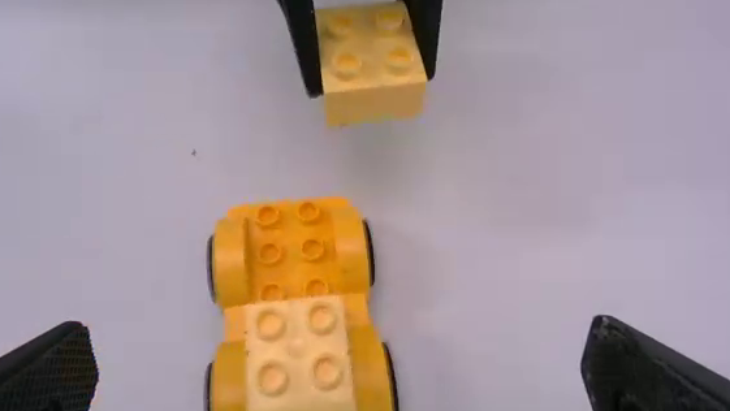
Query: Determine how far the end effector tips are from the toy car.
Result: 6.6cm
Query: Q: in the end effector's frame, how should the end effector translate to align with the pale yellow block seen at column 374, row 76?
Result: right 1.1cm; up 2.7cm
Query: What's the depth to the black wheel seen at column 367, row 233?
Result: 19.9cm
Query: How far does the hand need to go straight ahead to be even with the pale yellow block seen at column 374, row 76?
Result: 8.3cm
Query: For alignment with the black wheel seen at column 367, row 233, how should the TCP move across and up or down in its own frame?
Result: right 1.2cm; down 4.0cm
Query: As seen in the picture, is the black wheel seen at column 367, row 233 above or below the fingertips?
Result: above
